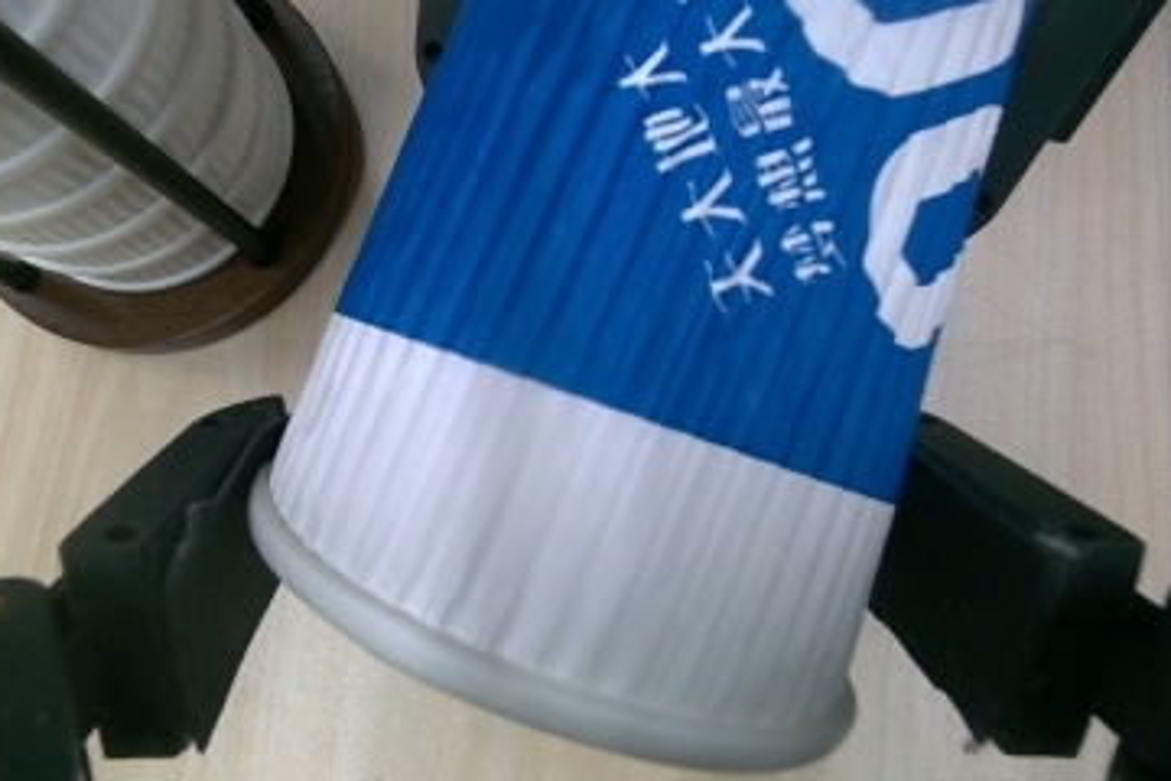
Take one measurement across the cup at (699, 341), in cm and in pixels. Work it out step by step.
Physical size ≈ 5.0 cm
Opposite edges: (361, 249), (920, 401)
Size in pixels = sqrt((920 - 361)^2 + (401 - 249)^2) = 579 px
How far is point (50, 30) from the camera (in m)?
0.101
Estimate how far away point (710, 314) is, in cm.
5.0
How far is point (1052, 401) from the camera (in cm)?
16.9
